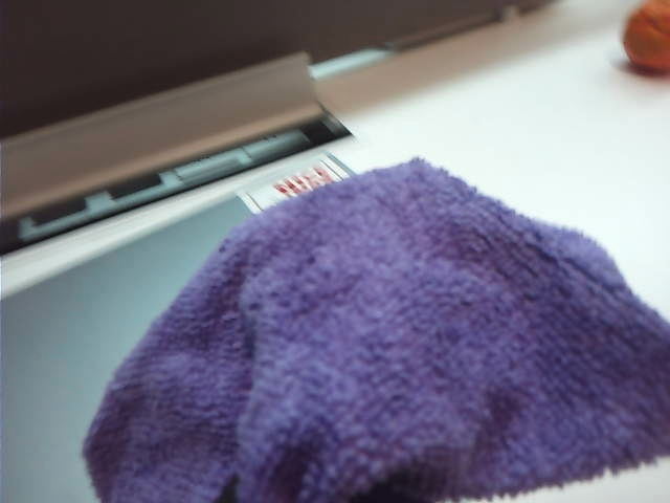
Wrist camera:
> Tell me if the spot at pixel [115, 35] is farther away than the spot at pixel [9, 302]. (yes/no)
Yes
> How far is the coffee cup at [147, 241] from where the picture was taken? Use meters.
I can't tell, because I don't see any coffee cup.
> The spot at pixel [500, 363] to the spot at pixel [264, 370], how far? Use meters.
0.049 metres
> Camera distance of the purple rag at [419, 335]? Use meters.
0.095 metres
